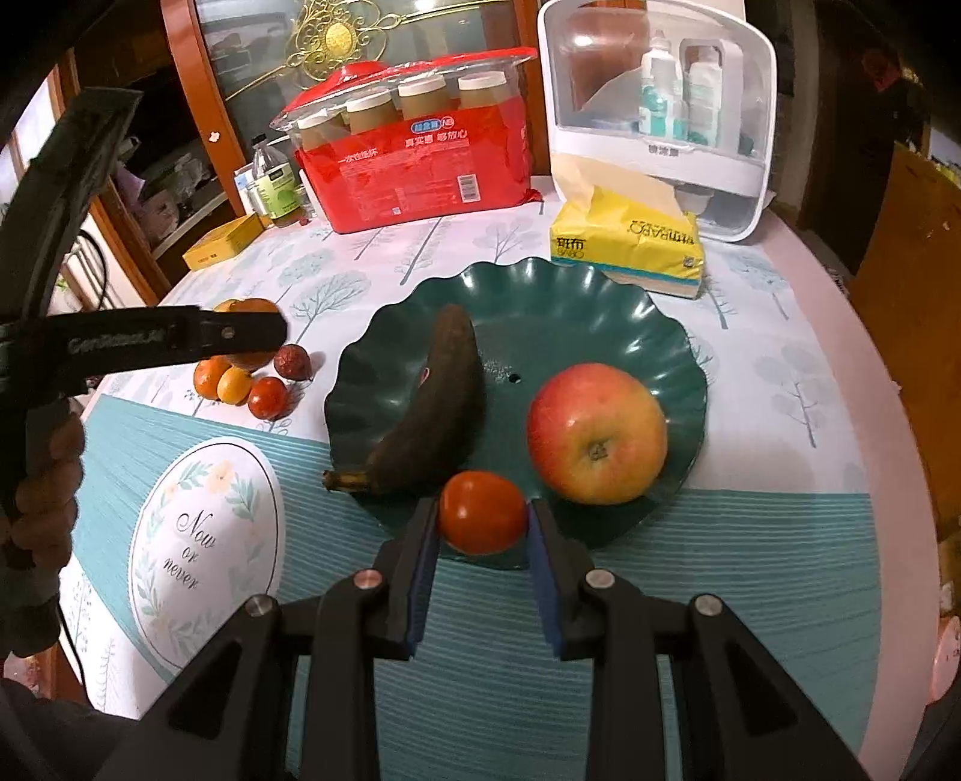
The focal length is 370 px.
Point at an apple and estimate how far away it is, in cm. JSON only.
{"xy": [595, 424], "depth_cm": 15.3}
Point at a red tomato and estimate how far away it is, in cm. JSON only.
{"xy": [482, 516], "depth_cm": 11.0}
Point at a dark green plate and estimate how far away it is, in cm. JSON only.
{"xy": [542, 318], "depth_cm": 27.2}
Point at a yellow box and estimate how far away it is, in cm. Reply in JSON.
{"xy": [218, 245], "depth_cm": 51.6}
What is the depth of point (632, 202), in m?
0.26
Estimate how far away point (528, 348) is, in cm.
25.5
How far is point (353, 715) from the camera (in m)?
0.04
